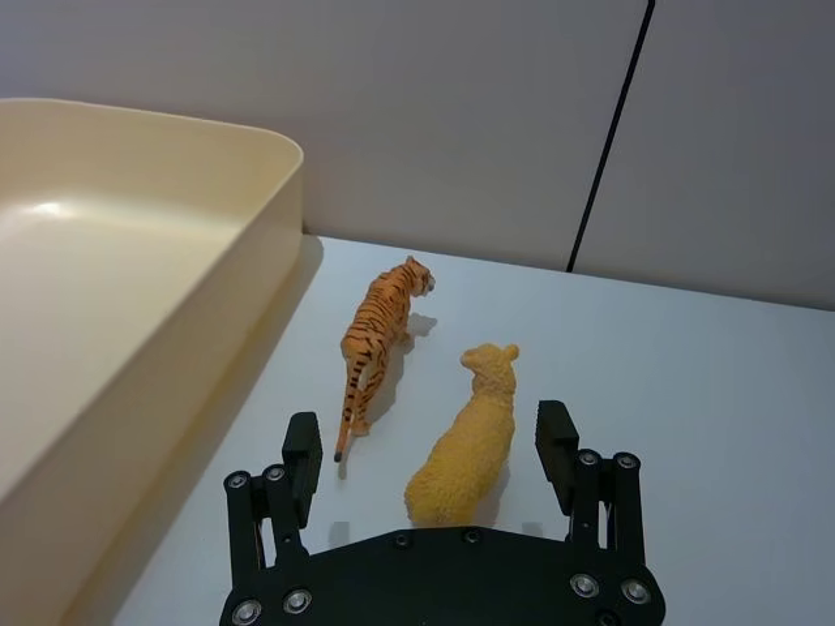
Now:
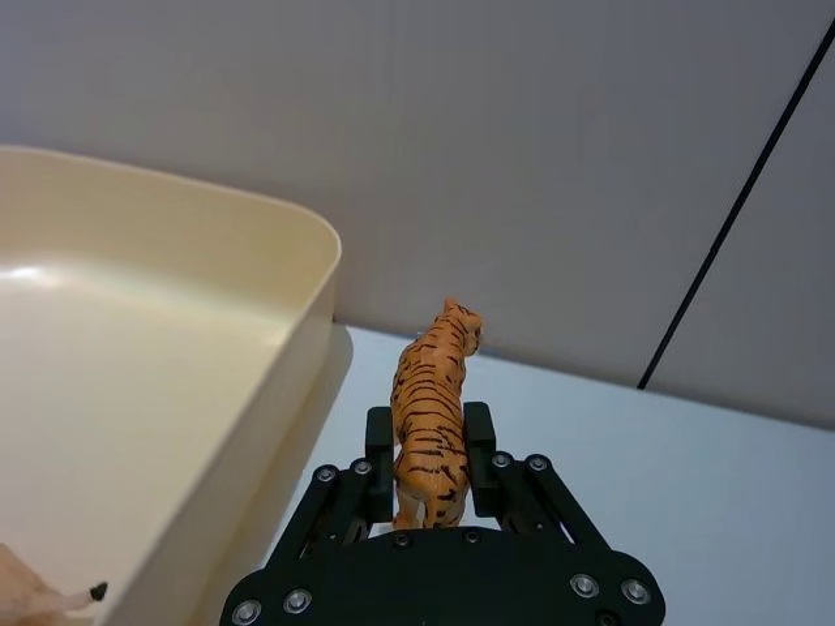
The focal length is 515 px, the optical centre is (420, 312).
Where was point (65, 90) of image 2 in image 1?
[67, 47]
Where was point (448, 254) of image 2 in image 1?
[395, 168]
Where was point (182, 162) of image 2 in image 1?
[169, 104]
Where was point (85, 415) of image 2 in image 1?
[109, 303]
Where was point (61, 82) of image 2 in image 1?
[63, 40]
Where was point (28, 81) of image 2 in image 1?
[35, 41]
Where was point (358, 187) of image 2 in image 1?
[316, 114]
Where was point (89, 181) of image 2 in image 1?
[93, 125]
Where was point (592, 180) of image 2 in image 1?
[503, 93]
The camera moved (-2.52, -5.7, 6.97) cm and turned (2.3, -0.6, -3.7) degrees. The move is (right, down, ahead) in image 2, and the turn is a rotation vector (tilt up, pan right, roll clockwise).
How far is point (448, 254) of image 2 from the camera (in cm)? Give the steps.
Same point in image 1: (395, 168)
Lens distortion: small
Corrected for the turn = (395, 168) rotated by (-2.3, 0.6, 3.7) degrees = (409, 189)
Shift in y = 189 − 254 = -65 px
Pixels from centre = 189 − 312 = -123 px
Depth = (focal length × move down − pixels from centre × move ahead) ÷ shift = (515 × (-5.7) − (-123) × 6.97) ÷ (-65) = (-2935.5 − (-857.31)) ÷ (-65) = -2078.19 ÷ (-65) = 32.0 cm
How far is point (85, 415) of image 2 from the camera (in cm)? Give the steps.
Same point in image 1: (109, 303)
Lens distortion: small
Corrected for the turn = (109, 303) rotated by (-2.3, 0.6, 3.7) degrees = (117, 304)
Shift in y = 304 − 415 = -111 px
Pixels from centre = 304 − 312 = -8 px
Depth = (focal length × move down − pixels from centre × move ahead) ÷ shift = (515 × (-5.7) − (-8) × 6.97) ÷ (-111) = (-2935.5 − (-55.76)) ÷ (-111) = -2879.74 ÷ (-111) = 25.9 cm
